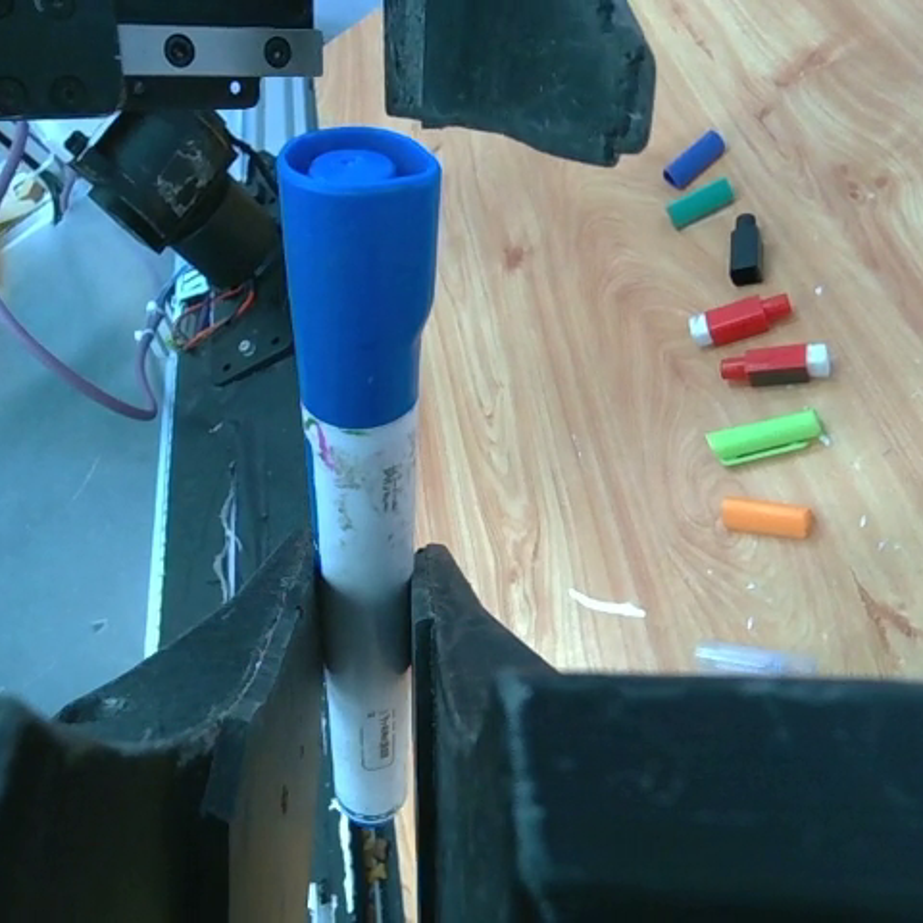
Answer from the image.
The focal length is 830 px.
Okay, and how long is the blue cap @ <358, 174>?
1.3 inches

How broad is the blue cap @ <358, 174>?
0.6 inches

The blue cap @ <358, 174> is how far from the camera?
3.3 inches

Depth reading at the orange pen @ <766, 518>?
12.2 inches

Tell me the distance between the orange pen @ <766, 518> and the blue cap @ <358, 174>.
10.6 inches

